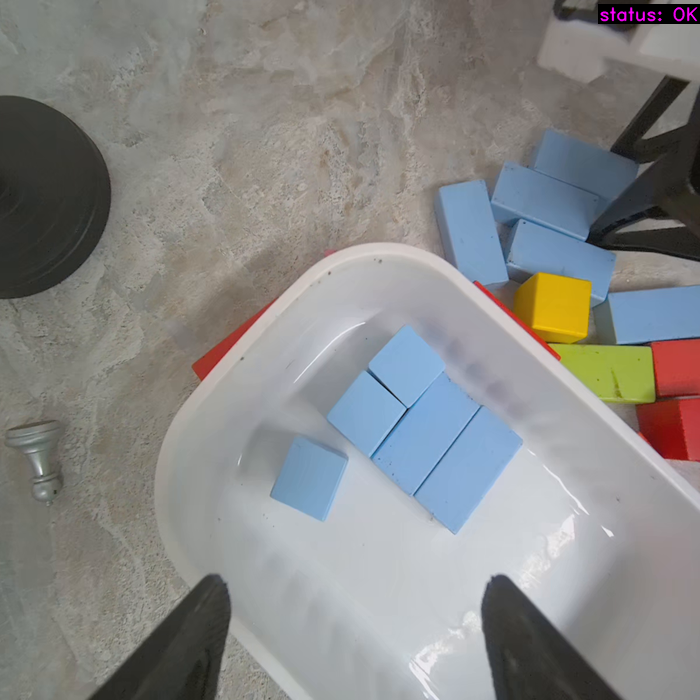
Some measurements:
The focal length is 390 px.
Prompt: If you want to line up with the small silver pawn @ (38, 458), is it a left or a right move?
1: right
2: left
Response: 2

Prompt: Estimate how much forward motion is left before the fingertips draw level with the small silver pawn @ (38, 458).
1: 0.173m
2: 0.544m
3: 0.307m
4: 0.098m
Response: 4

